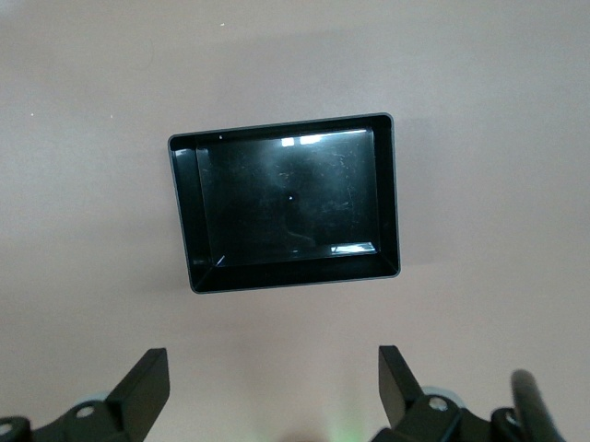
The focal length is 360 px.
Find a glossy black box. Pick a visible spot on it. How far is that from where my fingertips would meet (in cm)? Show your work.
Where the fingertips would meet: at (273, 352), depth ~ 16.4 cm
Glossy black box: at (288, 204), depth ~ 59.4 cm
Forward = object depth - fingertip depth = 59.4 - 16.4 = 43.0 cm
Right of the fingertips ~ -0.5 cm
Down from the fingertips ~ -8.9 cm
Straight-line distance = sqrt(forward**2 + right**2 + down**2) = sqrt(43.0**2 + (-0.5)**2 + (-8.9)**2) = 43.9 cm
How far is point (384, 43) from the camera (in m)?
0.562
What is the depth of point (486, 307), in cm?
64.0
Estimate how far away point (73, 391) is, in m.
0.703
